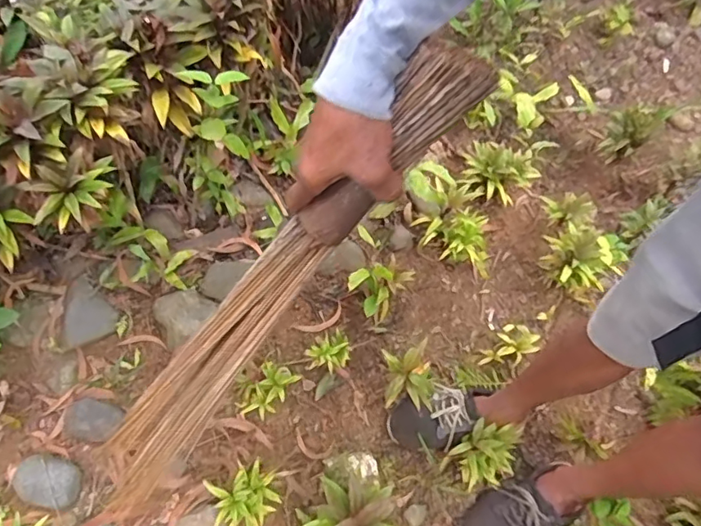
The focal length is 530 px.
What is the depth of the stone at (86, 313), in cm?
111.5
